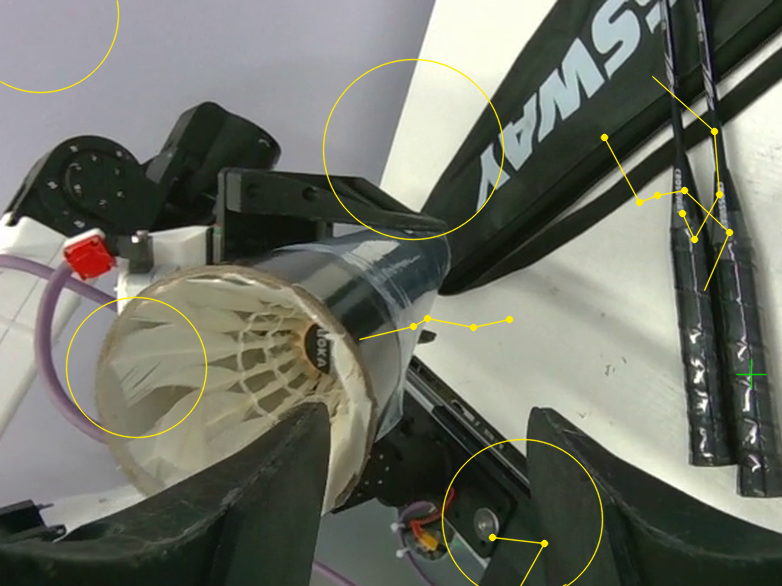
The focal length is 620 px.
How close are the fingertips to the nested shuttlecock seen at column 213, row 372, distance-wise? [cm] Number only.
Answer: 6.6
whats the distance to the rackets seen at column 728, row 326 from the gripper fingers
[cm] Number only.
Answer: 29.3
